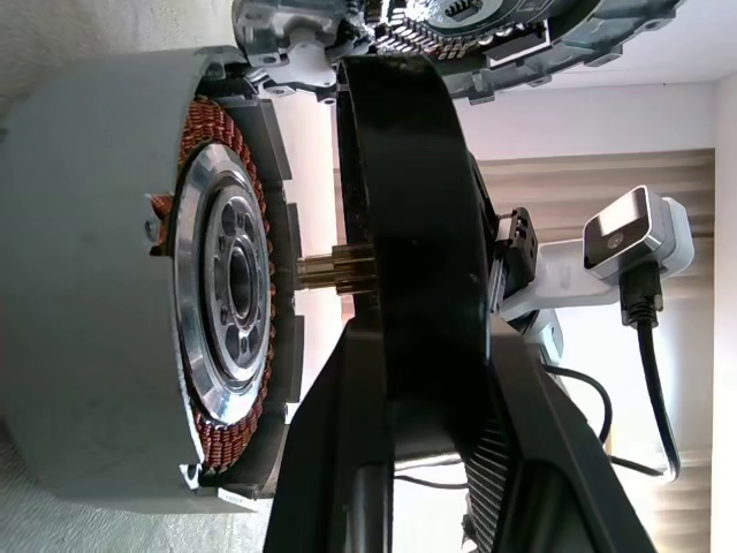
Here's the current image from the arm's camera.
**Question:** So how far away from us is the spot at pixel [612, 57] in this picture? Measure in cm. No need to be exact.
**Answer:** The spot at pixel [612, 57] sits about 12 cm away.

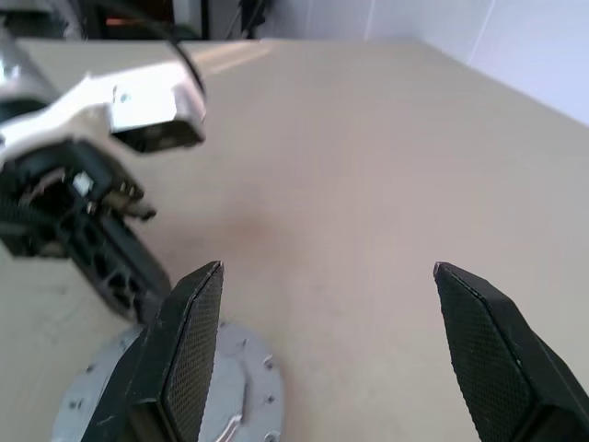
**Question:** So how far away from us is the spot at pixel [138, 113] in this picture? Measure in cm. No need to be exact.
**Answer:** The spot at pixel [138, 113] sits about 16 cm away.

